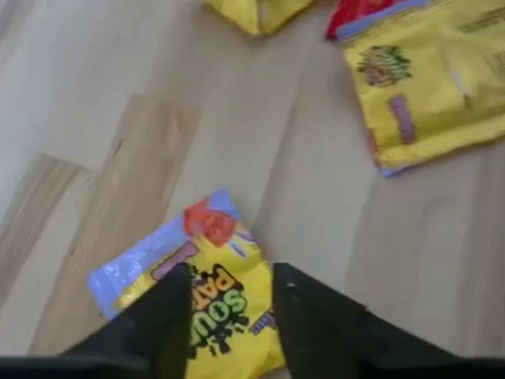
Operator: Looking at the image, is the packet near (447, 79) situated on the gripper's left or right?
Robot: Right
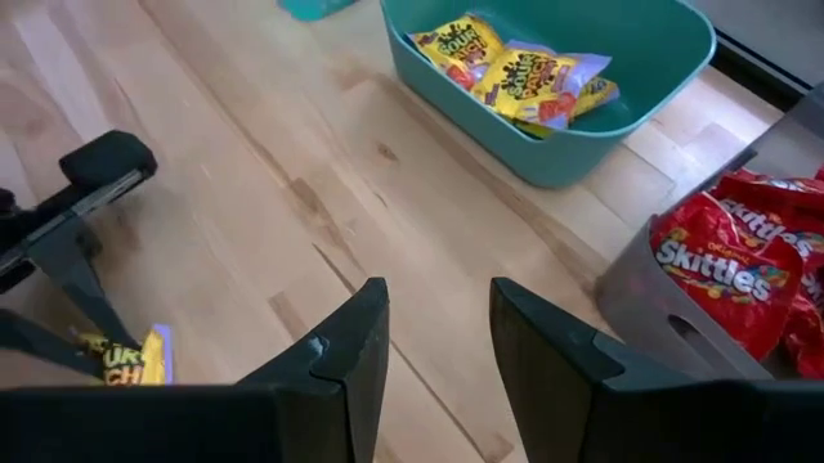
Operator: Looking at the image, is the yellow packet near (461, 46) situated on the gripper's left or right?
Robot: Right
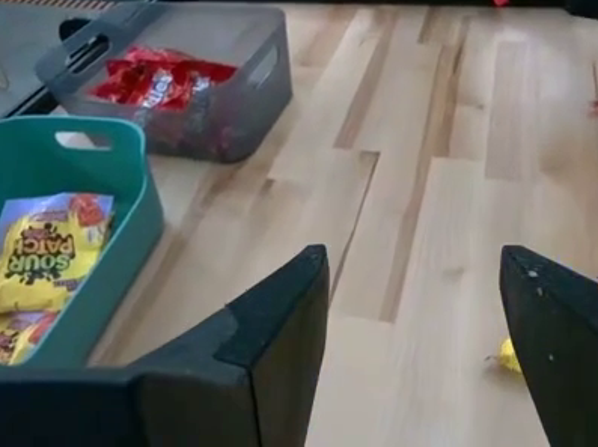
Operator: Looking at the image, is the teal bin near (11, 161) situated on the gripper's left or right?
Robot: Left
